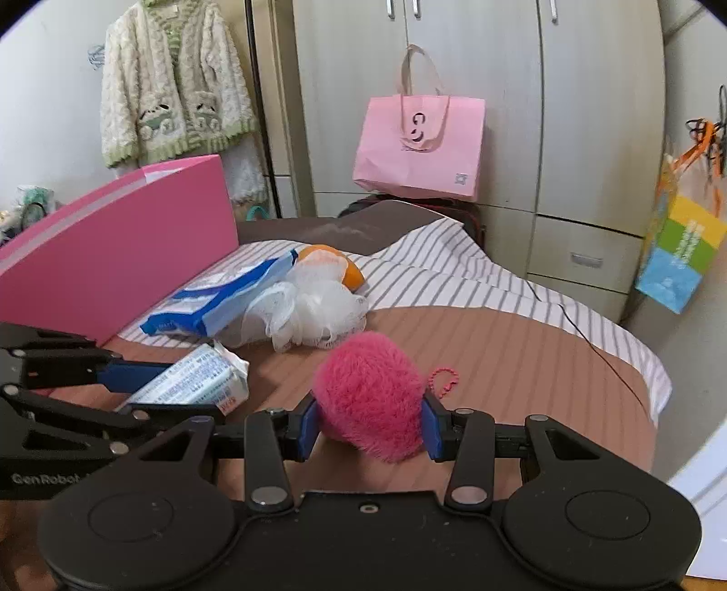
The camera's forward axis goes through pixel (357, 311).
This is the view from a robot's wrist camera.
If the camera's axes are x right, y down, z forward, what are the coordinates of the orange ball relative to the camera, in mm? (-10, -28, 235)
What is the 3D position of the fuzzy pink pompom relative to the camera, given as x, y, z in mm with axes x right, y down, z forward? (1, 24, 109)
